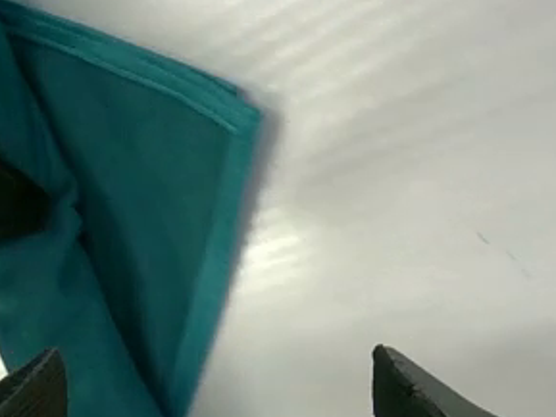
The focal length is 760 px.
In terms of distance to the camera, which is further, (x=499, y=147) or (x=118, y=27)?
(x=118, y=27)

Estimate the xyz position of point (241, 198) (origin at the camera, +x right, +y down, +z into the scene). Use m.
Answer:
(-0.010, -0.002, 0.208)

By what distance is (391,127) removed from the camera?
19.1 cm

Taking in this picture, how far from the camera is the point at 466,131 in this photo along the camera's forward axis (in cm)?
18.6

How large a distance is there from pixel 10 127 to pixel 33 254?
0.037 metres

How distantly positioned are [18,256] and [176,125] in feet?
0.193

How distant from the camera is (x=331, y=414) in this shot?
0.215 metres

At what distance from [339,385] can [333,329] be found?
0.055 ft

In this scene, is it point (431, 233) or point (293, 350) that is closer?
point (431, 233)

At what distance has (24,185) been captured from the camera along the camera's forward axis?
0.206 m

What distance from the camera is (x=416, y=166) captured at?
0.191m

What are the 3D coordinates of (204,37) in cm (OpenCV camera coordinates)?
(-2.0, -4.5, 20.2)

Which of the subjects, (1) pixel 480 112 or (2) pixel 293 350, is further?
(2) pixel 293 350

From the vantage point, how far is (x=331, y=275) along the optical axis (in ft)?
0.673

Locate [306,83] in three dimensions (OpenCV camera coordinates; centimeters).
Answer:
(0.7, -3.2, 19.6)

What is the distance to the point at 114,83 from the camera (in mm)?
211

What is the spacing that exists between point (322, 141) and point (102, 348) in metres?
0.089

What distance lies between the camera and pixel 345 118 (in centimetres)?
19.5

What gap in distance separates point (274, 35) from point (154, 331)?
94 millimetres

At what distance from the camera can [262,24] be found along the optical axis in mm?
196

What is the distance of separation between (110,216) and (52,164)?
0.074 feet
